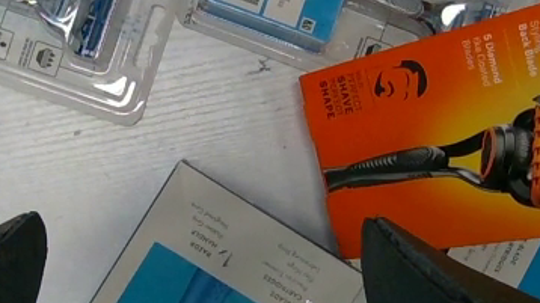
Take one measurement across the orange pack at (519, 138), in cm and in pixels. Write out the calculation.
Real size: about 9.4 cm
Edges: (505, 15), (532, 238)
Apparent size = sqrt((532 - 505)^2 + (238 - 15)^2) = 225 px
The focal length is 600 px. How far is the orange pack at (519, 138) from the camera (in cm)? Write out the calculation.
Depth = focal length * real size / apparent size = 600 * 9.4 / 225 = 25.1 cm
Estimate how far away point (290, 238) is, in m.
0.296
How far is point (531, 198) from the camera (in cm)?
24.5
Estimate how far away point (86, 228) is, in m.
0.324
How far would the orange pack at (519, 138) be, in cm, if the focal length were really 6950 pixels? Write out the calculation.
Depth = focal length * real size / apparent size = 6950 * 9.4 / 225 = 290.4 cm
